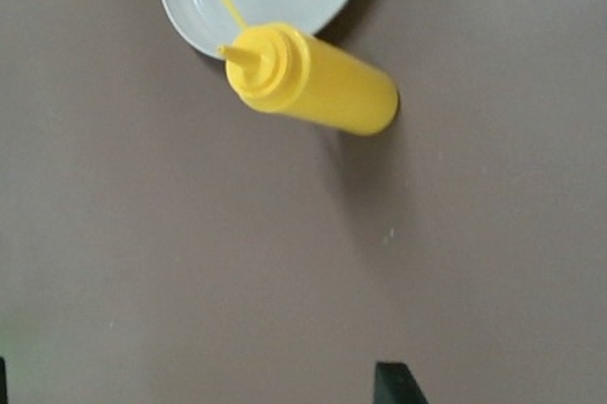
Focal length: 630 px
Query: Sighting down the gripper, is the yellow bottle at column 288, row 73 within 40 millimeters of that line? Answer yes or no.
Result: No
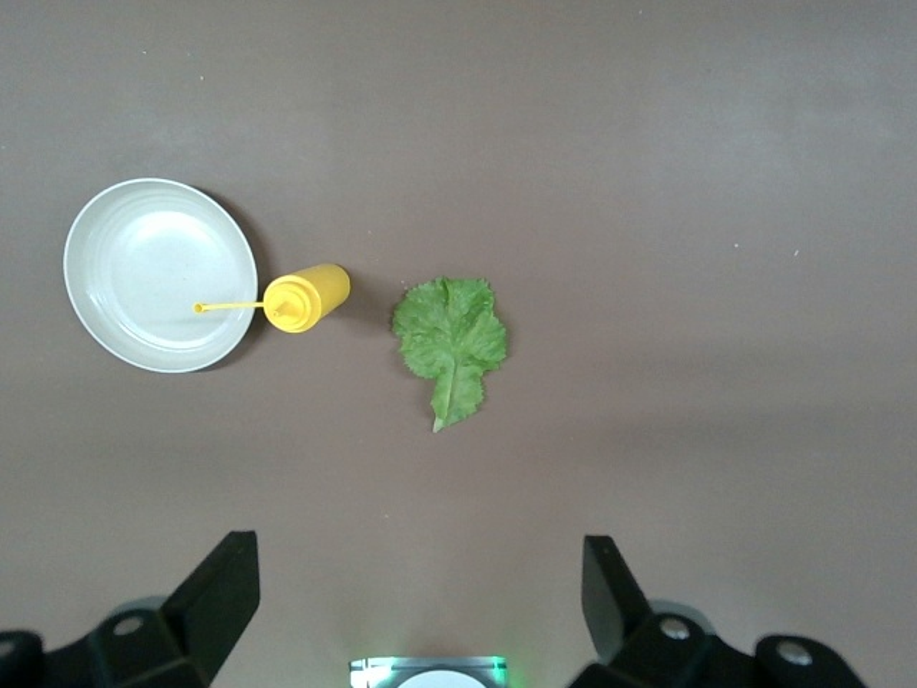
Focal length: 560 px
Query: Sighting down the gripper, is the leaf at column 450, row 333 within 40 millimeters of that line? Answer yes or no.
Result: Yes
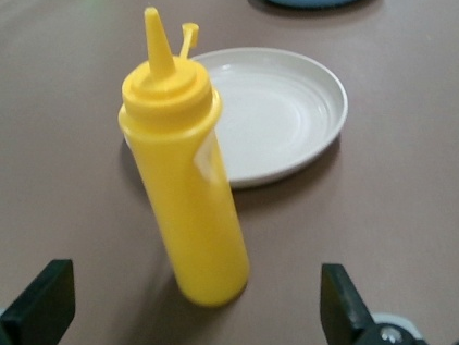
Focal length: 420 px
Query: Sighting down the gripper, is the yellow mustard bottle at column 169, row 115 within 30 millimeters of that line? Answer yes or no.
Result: No
